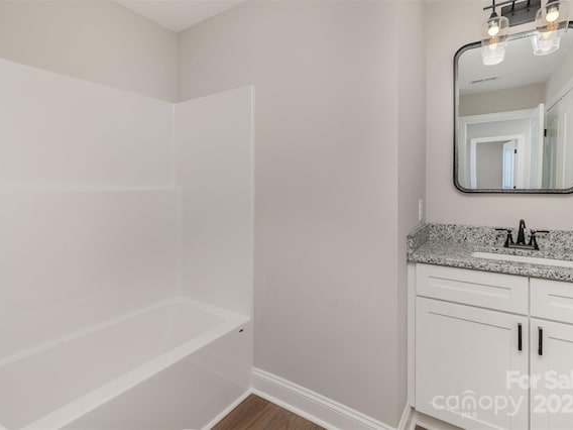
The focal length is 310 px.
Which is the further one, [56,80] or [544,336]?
[56,80]

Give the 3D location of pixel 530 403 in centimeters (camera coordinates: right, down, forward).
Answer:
(112, 86, 143)

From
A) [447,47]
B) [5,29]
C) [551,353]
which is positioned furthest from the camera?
[447,47]

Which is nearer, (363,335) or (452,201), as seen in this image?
(363,335)

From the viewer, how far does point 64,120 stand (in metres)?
1.81

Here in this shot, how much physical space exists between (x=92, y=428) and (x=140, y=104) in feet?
6.26

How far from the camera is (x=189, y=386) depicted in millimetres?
1625

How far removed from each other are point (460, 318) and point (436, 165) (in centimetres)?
106

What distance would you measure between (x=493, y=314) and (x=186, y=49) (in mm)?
2661

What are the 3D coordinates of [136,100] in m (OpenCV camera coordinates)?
(-1.04, -0.80, 2.18)

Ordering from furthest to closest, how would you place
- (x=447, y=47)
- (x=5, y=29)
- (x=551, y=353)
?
(x=447, y=47), (x=5, y=29), (x=551, y=353)

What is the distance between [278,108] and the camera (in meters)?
1.89

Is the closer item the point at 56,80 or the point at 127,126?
the point at 56,80

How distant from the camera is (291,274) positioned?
187cm

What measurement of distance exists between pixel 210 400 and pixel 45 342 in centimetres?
96

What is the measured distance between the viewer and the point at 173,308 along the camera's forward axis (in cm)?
234

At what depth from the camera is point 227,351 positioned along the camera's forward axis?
6.14ft

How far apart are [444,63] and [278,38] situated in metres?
1.12

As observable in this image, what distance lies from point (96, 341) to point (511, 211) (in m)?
2.68

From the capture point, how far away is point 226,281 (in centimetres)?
218

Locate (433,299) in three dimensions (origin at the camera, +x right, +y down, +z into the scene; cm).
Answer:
(77, 44, 165)

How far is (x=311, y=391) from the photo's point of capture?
5.93 ft

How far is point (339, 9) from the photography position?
1653mm
